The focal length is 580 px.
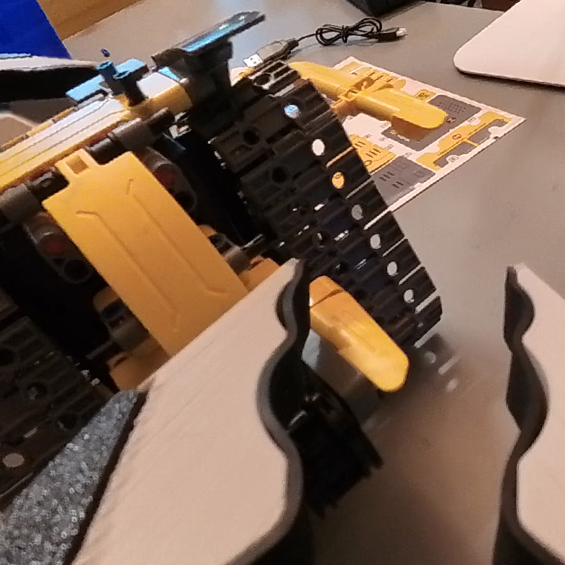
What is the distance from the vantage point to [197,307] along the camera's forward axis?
15.1 cm

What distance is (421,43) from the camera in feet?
1.449

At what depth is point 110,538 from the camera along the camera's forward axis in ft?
0.243

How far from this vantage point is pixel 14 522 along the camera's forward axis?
0.259 feet
